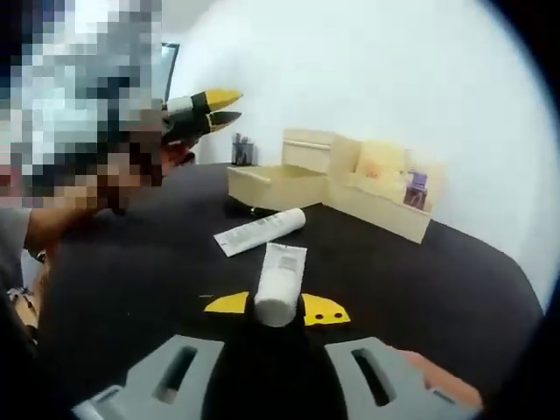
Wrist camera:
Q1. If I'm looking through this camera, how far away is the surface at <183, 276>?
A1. Looks like 5.6 inches.

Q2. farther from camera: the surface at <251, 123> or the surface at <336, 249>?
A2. The surface at <251, 123> lies farther out.

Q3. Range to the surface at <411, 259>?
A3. I'd say 7.7 inches.

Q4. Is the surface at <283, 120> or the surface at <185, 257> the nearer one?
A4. The nearer one is the surface at <185, 257>.

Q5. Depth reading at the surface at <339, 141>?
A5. 13.5 inches or so.

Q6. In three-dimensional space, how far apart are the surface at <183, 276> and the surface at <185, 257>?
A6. My estimate is 1.1 inches.

